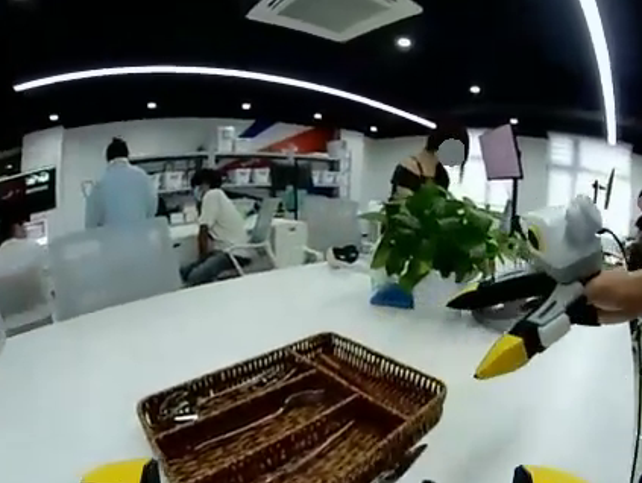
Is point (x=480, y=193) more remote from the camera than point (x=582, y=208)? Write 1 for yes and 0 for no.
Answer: 1
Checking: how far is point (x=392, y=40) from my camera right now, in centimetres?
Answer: 295 centimeters.
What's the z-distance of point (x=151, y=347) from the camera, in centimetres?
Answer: 59 centimeters.
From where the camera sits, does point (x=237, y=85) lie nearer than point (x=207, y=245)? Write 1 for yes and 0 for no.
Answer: 0
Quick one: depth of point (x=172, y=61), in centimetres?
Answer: 299 centimeters.
